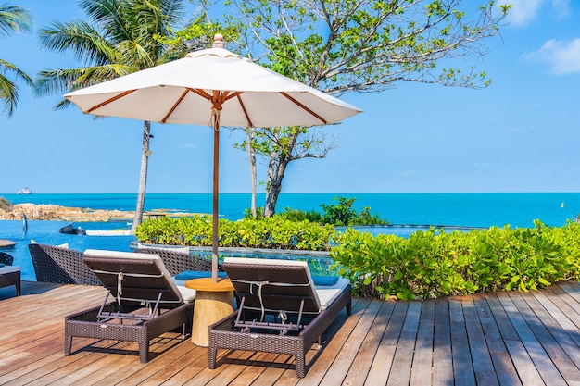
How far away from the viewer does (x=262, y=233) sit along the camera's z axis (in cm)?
1060

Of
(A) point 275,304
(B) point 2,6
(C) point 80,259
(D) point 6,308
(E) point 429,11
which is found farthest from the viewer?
(B) point 2,6

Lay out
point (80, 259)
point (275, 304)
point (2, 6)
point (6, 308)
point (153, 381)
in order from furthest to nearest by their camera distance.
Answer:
point (2, 6) > point (80, 259) > point (6, 308) > point (275, 304) > point (153, 381)

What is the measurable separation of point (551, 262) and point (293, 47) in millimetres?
8194

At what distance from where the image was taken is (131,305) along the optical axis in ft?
14.5

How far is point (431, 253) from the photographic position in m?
5.96

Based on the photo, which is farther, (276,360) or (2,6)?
(2,6)

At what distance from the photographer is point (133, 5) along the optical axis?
18.1 m

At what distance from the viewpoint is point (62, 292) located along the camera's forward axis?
6254mm

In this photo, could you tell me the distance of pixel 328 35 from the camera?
497 inches

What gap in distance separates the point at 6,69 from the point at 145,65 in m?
4.07

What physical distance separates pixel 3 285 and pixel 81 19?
15005 mm

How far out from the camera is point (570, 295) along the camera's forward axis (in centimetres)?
618

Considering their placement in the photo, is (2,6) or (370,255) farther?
(2,6)

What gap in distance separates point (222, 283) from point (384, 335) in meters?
1.45

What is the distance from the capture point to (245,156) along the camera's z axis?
647 inches

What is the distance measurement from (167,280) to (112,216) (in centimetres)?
3814

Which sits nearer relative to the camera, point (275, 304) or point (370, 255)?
point (275, 304)

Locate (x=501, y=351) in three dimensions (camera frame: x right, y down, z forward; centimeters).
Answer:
(162, 121, 405)

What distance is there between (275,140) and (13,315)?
346 inches

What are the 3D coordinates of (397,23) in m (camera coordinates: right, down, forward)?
(2.45, -3.89, 12.12)

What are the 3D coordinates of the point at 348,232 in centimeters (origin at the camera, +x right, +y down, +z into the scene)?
(73, 49, 655)

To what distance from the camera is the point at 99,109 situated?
454 cm
